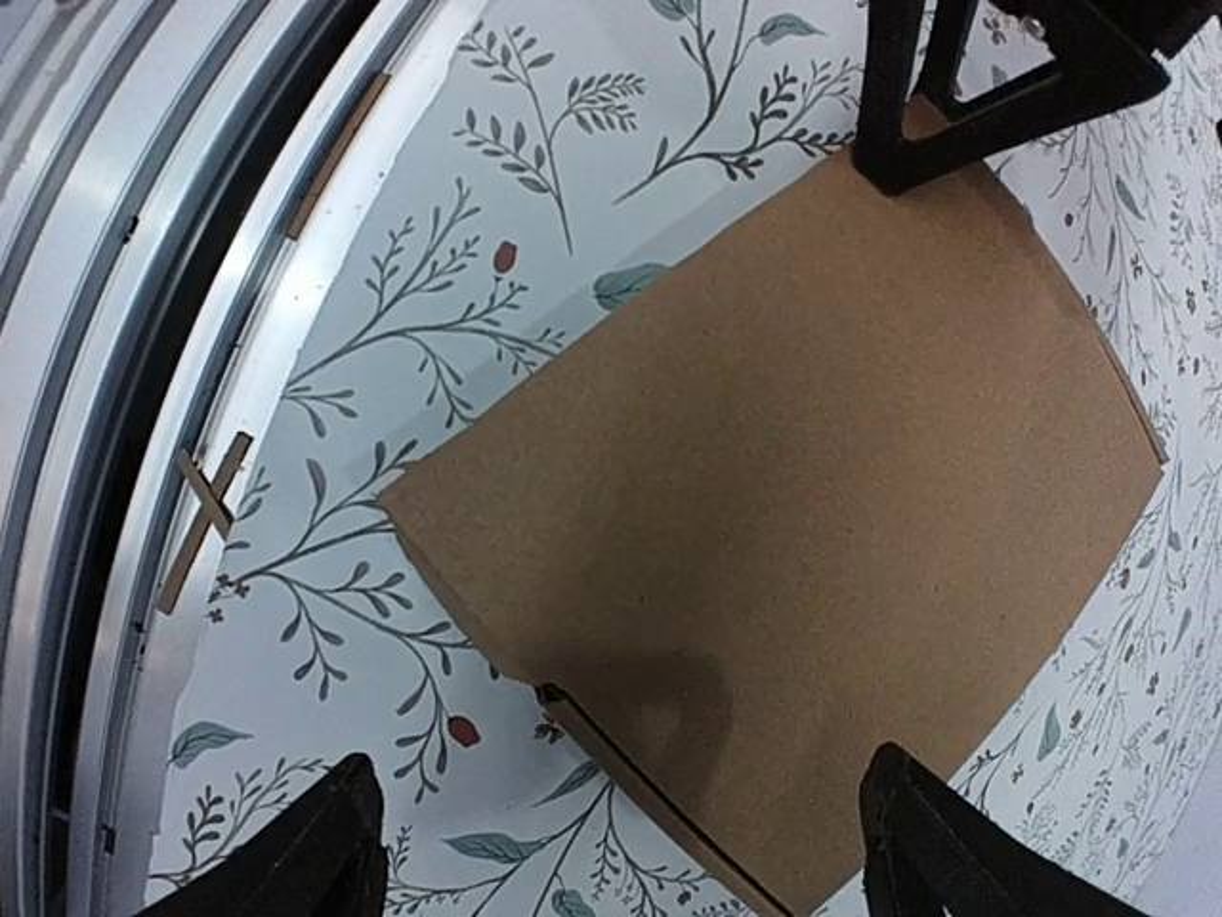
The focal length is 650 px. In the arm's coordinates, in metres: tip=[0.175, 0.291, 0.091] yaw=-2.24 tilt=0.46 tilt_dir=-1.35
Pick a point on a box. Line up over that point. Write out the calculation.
Box: at (795, 520)
Spot straight below the gripper: (576, 713)
Offset right in the image: about 0.048 m
Offset up in the image: about 0.036 m
Image right, in the arm's axes = (cos(yaw), sin(yaw)) = (cos(-2.24), sin(-2.24)) = (-0.620, -0.784)
Image up, in the arm's axes = (-sin(yaw), cos(yaw)) = (0.784, -0.620)
Move = offset right * image right + offset up * image up = 0.048 * (-0.620, -0.784) + 0.036 * (0.784, -0.620) = (-0.002, -0.060) m
Target = tip + move = (0.175, 0.291) + (-0.002, -0.060) = (0.173, 0.231) m
Distance to move = sqrt((-0.002)^2 + (-0.060)^2) = 0.060 m
Lined up to begin with (within 0.02 m)? 0.060 >= 0.02, so no
